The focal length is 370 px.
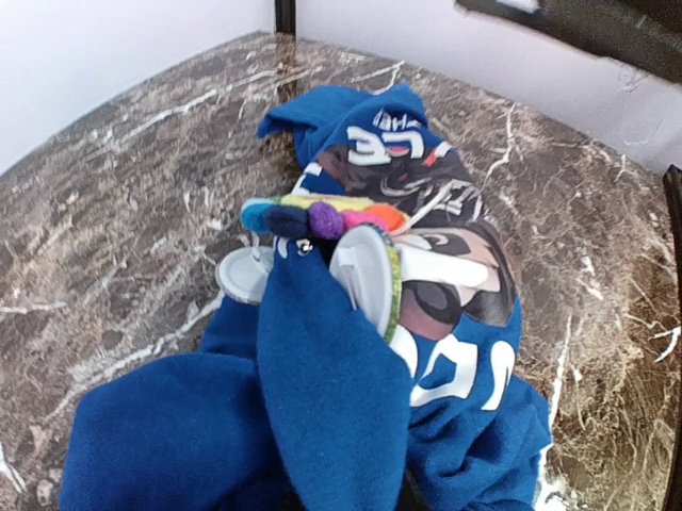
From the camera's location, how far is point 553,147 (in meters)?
0.360

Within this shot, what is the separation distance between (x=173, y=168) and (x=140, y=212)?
0.058 m

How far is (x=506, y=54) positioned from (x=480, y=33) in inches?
1.97

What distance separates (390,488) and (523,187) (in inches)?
12.41

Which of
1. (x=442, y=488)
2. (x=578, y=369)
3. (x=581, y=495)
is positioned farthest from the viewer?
(x=578, y=369)

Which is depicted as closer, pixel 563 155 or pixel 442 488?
pixel 442 488

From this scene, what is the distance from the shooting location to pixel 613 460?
0.156 metres

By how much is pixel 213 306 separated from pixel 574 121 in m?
0.531

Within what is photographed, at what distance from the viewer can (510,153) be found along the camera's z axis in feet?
1.130

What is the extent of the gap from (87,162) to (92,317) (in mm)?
204

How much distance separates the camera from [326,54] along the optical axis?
1.616 feet

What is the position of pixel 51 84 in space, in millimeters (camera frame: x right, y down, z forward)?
(-361, -214, 331)

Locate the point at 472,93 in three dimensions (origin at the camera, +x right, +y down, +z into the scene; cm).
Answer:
(18.1, -21.3, 43.1)

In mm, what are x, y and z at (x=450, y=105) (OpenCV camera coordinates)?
(137, -177, 402)

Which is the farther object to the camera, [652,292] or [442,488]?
[652,292]

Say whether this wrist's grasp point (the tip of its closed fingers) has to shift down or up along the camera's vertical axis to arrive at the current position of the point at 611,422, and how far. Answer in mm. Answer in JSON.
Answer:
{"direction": "down", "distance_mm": 55}

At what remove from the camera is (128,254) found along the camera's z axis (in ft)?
0.806

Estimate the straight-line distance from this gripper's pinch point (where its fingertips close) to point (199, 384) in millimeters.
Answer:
44

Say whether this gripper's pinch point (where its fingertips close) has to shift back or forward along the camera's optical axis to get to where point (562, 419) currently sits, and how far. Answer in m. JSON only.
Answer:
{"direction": "forward", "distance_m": 0.084}

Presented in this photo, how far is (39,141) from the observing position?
1.154ft

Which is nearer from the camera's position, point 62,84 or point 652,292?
point 652,292

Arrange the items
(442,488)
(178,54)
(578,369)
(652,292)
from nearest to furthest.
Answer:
(442,488), (578,369), (652,292), (178,54)

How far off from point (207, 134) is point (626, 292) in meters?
0.417

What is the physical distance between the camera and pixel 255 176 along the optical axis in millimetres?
304

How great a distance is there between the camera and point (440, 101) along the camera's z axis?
408mm

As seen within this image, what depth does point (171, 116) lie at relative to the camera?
37.3 centimetres

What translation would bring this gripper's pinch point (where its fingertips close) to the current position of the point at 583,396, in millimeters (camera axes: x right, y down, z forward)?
(156, 38, 93)
